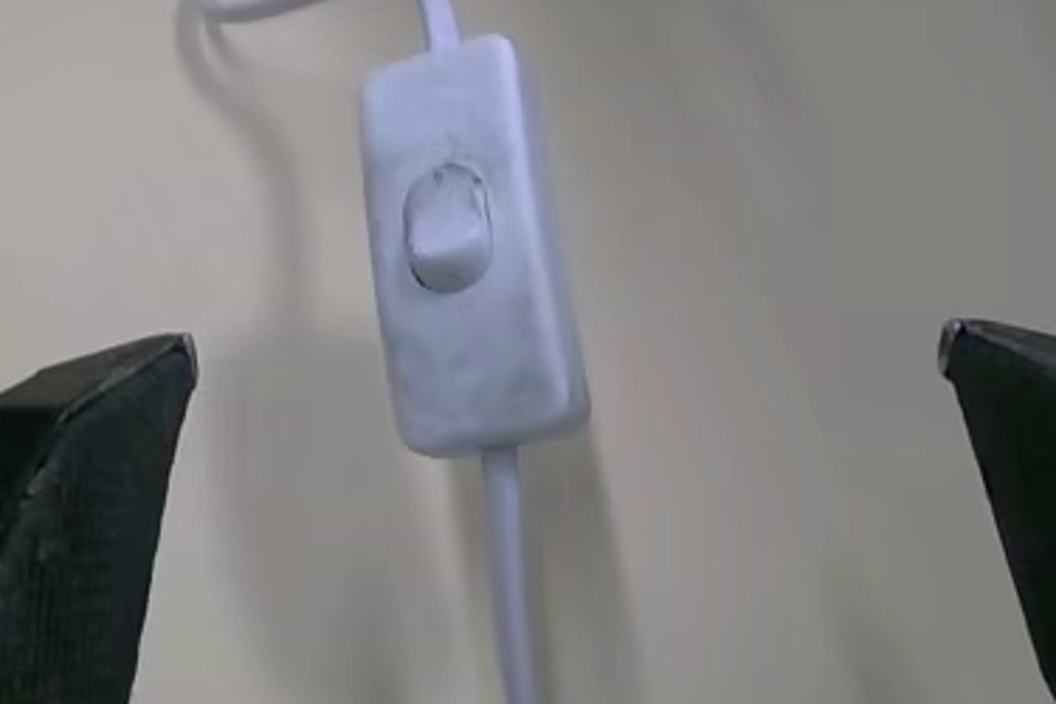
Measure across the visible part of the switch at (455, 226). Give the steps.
Real size: about 1.2 cm
Edge pixels: (406, 226), (491, 226)
Size in pixels = 491 - 406 = 85 px
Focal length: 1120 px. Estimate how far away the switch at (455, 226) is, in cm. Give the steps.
Depth = focal length * real size / size in pixels = 1120 * 1.2 / 85 = 15.8 cm
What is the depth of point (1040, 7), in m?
0.27
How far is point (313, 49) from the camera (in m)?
0.24
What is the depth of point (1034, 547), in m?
0.09
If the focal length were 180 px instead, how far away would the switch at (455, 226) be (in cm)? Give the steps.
Depth = focal length * real size / size in pixels = 180 * 1.2 / 85 = 2.5 cm
